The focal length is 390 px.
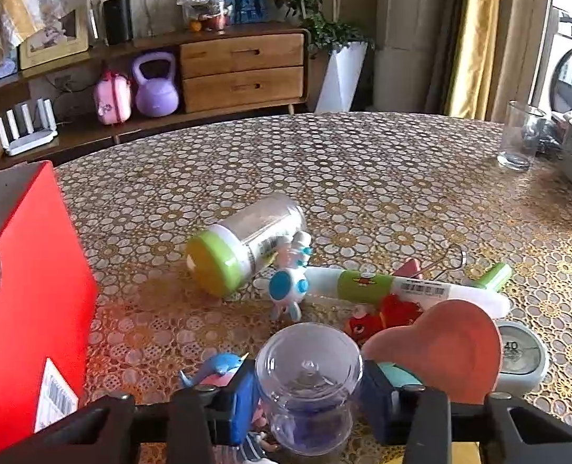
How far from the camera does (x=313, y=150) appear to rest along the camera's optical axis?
0.453 metres

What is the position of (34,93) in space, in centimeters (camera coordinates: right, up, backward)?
(-109.6, 63.5, -138.6)

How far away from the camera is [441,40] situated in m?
1.473

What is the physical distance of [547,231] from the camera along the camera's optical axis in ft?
1.078

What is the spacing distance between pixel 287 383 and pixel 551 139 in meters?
0.565

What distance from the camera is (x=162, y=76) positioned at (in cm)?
145.7

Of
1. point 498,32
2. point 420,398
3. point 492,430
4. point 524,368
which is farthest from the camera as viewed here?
point 498,32

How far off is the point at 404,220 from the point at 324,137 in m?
0.191

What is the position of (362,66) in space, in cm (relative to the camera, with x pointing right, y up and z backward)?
(35.9, 81.4, -178.1)

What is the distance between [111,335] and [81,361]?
3.0 cm

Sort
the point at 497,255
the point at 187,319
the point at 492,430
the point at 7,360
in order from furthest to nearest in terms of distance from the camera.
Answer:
the point at 497,255
the point at 187,319
the point at 7,360
the point at 492,430

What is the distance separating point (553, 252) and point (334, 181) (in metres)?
0.224

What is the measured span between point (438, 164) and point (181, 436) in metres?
0.426

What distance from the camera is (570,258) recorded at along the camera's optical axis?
294 millimetres

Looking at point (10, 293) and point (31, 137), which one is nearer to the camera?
point (10, 293)

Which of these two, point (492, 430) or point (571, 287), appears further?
point (571, 287)

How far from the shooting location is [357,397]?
12.7 centimetres

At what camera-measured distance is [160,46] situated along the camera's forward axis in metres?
1.349

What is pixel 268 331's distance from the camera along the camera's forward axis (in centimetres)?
23.9

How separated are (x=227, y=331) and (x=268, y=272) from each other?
0.061 m

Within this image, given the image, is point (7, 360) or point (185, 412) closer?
point (185, 412)

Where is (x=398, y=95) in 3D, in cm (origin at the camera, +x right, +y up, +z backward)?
(52.3, 65.9, -174.4)

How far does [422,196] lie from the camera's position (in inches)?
14.63
